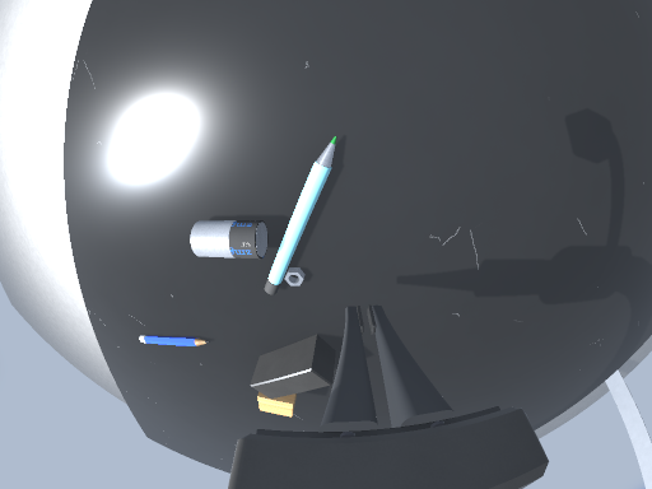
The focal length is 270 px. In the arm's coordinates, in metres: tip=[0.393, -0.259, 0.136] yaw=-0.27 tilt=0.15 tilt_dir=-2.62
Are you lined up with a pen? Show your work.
Pen: at (301, 217)
Where the gripper would land: (363, 275)
Error right in the image ≈ -0.043 m
Error up in the image ≈ 0.050 m
Image right, in the arm's axes = (cos(yaw), sin(yaw)) = (cos(-0.27), sin(-0.27)) = (0.964, -0.267)
Image up, in the arm's axes = (-sin(yaw), cos(yaw)) = (0.267, 0.964)
Move = error right × image right + error up × image up = -0.043 × (0.964, -0.267) + 0.050 × (0.267, 0.964) = (-0.028, 0.060) m
Target = tip + move = (0.393, -0.259) + (-0.028, 0.060) = (0.365, -0.199) m
Length of the move = √((-0.028)² + 0.060²) = 0.066 m
Lined up (within 0.02 m)? 0.066 ≥ 0.02, so no
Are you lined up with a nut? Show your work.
Nut: at (294, 279)
Where the gripper would land: (363, 275)
Error right in the image ≈ -0.052 m
Error up in the image ≈ -0.006 m
Image right, in the arm's axes = (cos(yaw), sin(yaw)) = (cos(-0.27), sin(-0.27)) = (0.964, -0.267)
Image up, in the arm's axes = (-sin(yaw), cos(yaw)) = (0.267, 0.964)
Move = error right × image right + error up × image up = -0.052 × (0.964, -0.267) + (-0.006) × (0.267, 0.964) = (-0.052, 0.008) m
Target = tip + move = (0.393, -0.259) + (-0.052, 0.008) = (0.341, -0.251) m
Length of the move = √((-0.052)² + 0.008²) = 0.053 m
Lined up (within 0.02 m)? 0.053 ≥ 0.02, so no
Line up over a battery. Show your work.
Battery: at (229, 238)
Where the gripper would land: (363, 275)
Error right in the image ≈ -0.088 m
Error up in the image ≈ 0.040 m
Image right, in the arm's axes = (cos(yaw), sin(yaw)) = (cos(-0.27), sin(-0.27)) = (0.964, -0.267)
Image up, in the arm's axes = (-sin(yaw), cos(yaw)) = (0.267, 0.964)
Move = error right × image right + error up × image up = -0.088 × (0.964, -0.267) + 0.040 × (0.267, 0.964) = (-0.074, 0.062) m
Target = tip + move = (0.393, -0.259) + (-0.074, 0.062) = (0.319, -0.197) m
Length of the move = √((-0.074)² + 0.062²) = 0.097 m
Lined up before moving (within 0.02 m)? 0.097 ≥ 0.02, so no
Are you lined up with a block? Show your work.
Block: at (294, 368)
Where the gripper would land: (363, 275)
Error right in the image ≈ -0.052 m
Error up in the image ≈ -0.082 m
Image right, in the arm's axes = (cos(yaw), sin(yaw)) = (cos(-0.27), sin(-0.27)) = (0.964, -0.267)
Image up, in the arm's axes = (-sin(yaw), cos(yaw)) = (0.267, 0.964)
Move = error right × image right + error up × image up = -0.052 × (0.964, -0.267) + (-0.082) × (0.267, 0.964) = (-0.072, -0.065) m
Target = tip + move = (0.393, -0.259) + (-0.072, -0.065) = (0.321, -0.324) m
Length of the move = √((-0.072)² + (-0.065)²) = 0.097 m
Lined up (within 0.02 m)? 0.097 ≥ 0.02, so no
